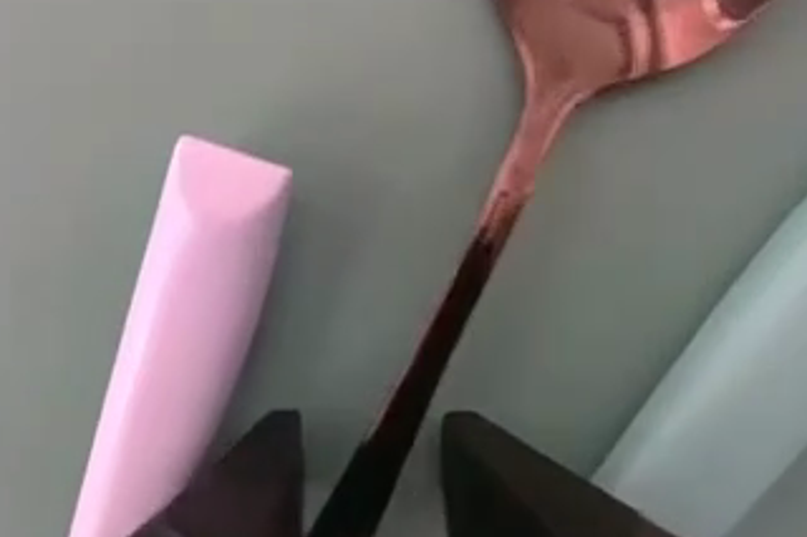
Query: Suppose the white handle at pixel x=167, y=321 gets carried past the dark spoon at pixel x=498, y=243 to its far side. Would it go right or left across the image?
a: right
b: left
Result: a: right
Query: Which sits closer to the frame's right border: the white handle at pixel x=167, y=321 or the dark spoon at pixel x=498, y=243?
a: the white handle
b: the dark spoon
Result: b: the dark spoon
